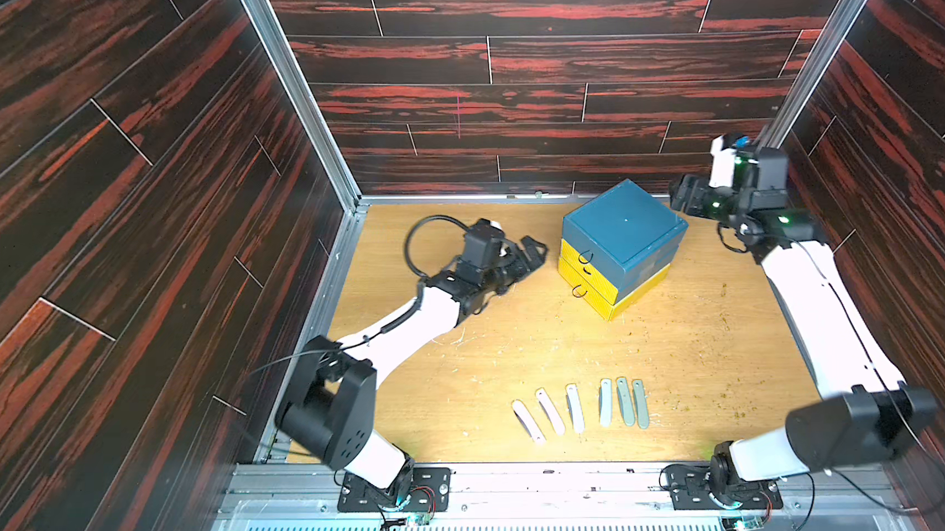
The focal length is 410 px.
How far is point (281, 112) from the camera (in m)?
0.929
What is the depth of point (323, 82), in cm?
94.8
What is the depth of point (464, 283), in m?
0.652
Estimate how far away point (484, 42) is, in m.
0.882
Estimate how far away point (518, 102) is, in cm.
99.7
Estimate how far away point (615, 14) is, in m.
0.833
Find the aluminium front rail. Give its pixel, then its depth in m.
(510, 499), 0.746 m
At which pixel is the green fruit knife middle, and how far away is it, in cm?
(623, 395), 85.8 cm
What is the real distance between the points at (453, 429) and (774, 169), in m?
0.742
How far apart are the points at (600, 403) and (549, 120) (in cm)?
68.2
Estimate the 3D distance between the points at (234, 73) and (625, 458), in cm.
105.7
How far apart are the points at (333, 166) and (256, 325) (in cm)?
47.8
